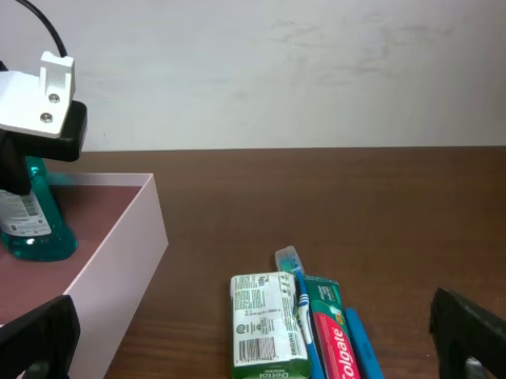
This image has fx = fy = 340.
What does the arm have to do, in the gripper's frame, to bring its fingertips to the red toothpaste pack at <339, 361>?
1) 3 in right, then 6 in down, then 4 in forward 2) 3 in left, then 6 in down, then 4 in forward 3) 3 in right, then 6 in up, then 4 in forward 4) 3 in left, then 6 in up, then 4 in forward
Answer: 1) 3 in right, then 6 in down, then 4 in forward
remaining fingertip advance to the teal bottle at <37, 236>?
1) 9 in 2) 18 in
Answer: 1) 9 in
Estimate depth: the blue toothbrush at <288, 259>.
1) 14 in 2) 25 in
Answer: 1) 14 in
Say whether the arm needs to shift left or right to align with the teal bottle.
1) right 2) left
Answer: 2) left
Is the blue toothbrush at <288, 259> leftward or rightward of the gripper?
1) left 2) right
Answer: 2) right
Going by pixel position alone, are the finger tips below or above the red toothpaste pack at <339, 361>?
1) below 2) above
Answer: 2) above
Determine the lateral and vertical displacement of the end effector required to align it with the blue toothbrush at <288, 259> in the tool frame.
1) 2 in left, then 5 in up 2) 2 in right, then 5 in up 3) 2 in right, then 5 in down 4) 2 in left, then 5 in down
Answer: 3) 2 in right, then 5 in down
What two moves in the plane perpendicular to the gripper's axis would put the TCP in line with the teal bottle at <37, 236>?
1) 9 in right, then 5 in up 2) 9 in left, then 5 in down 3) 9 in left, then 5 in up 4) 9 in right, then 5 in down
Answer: 2) 9 in left, then 5 in down
